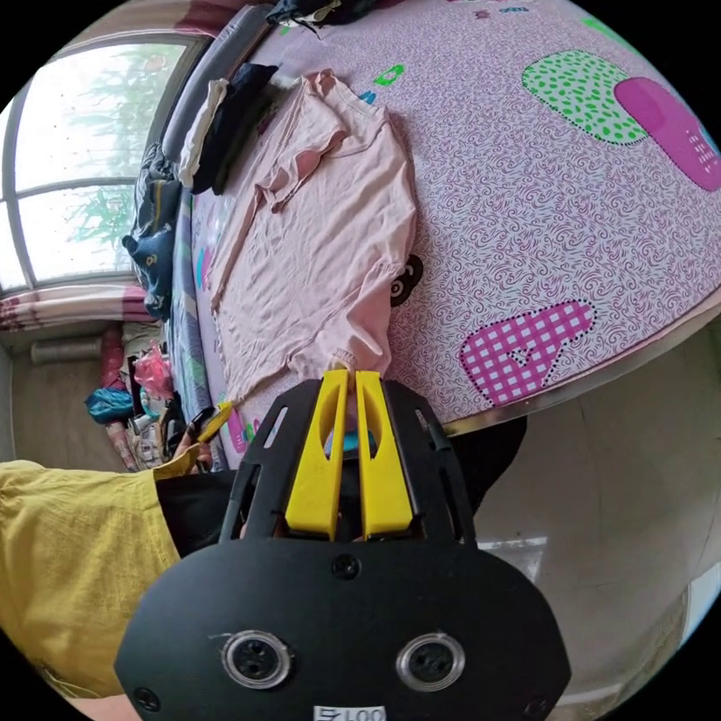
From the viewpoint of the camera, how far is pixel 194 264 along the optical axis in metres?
0.777

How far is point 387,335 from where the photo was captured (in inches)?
9.32

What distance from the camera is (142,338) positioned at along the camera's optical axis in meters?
1.832

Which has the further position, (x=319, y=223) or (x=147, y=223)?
(x=147, y=223)

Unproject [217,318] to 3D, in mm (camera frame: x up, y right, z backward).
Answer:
(117, -377, -584)

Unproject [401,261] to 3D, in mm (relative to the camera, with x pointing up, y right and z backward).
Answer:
(86, 36, -205)

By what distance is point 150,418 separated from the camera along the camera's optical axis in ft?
4.257

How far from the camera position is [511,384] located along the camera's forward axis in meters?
0.166

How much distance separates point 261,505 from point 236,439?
58.0 cm

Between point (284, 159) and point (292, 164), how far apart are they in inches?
2.43

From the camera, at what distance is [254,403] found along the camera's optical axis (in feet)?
1.456

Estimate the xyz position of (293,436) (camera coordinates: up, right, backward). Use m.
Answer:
(-0.026, -0.023, -0.080)

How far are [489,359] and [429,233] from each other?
0.118 metres

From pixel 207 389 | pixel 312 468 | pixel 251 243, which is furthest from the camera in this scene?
pixel 207 389

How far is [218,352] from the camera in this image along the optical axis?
1.947 feet

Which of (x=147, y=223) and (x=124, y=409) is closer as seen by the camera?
(x=147, y=223)

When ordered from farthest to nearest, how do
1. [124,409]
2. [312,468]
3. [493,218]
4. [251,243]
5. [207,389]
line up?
[124,409] → [207,389] → [251,243] → [493,218] → [312,468]

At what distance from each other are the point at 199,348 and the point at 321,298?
66.1 cm

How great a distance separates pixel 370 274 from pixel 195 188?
64.9 cm

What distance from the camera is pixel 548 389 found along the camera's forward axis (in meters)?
0.148

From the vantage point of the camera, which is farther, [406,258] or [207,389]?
[207,389]

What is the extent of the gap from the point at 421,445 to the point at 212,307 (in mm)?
681

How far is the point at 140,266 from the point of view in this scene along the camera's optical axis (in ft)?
2.912
